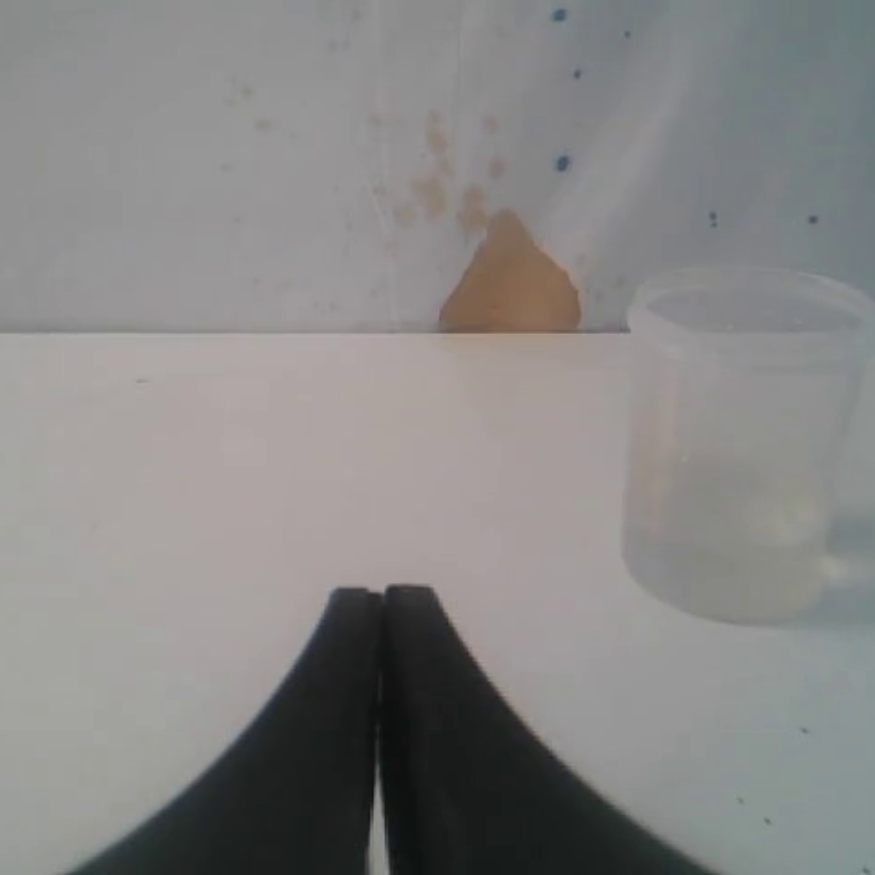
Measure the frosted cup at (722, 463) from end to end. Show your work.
Physical span ≈ 15.8 cm
Endpoints: (688, 612), (767, 269)
Span in the image = √((767 − 688)² + (612 − 269)²) = 352 px
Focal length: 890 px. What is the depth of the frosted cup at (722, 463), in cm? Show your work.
Distance = focal length × physical span ÷ span in the image = 890 × 15.8 ÷ 352 = 39.9 cm
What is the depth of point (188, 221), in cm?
68.8
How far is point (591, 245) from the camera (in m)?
0.675
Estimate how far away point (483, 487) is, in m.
0.512
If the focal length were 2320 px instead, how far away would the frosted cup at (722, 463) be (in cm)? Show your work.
Distance = focal length × physical span ÷ span in the image = 2320 × 15.8 ÷ 352 = 104.1 cm
